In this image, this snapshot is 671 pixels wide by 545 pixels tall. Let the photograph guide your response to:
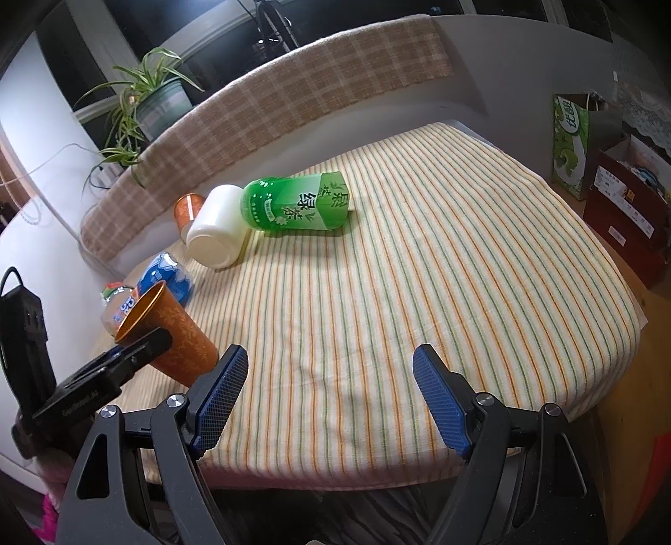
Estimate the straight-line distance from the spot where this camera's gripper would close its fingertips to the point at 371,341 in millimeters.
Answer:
54

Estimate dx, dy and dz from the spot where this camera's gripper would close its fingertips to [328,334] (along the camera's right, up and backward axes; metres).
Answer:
(-0.003, -0.005, -0.064)

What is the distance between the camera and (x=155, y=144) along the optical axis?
0.350 meters

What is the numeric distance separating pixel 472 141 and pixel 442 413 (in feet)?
1.112

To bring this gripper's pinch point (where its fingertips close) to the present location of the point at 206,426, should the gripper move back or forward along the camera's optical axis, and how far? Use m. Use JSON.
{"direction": "back", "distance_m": 0.062}

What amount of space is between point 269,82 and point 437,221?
0.338m

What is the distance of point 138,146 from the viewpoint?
33.9 cm

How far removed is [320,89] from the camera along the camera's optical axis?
334 mm

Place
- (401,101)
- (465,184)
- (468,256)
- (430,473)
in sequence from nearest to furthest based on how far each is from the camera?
(430,473), (468,256), (465,184), (401,101)

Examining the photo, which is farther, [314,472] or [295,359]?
[295,359]

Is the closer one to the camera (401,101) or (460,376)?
(460,376)

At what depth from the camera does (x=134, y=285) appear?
17.64 inches

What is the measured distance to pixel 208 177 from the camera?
1.389 ft

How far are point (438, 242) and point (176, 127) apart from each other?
0.454 m

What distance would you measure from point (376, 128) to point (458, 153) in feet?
0.601

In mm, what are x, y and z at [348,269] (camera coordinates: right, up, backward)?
(15, 8, -225)

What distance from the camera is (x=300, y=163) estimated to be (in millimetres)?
430

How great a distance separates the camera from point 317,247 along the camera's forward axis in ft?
0.856

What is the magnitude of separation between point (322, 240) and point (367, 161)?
0.156 m

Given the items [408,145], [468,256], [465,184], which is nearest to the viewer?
[468,256]

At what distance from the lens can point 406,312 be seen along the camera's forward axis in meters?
0.177

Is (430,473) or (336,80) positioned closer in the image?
(430,473)

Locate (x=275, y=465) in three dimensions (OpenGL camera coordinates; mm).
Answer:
(-38, -128, -141)

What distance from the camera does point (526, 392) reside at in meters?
0.108

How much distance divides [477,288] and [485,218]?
0.076m

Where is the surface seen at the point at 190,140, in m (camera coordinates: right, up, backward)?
(-0.250, 0.246, -0.361)

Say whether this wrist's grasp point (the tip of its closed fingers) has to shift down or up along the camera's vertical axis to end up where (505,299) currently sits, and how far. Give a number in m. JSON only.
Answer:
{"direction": "up", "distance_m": 0.022}
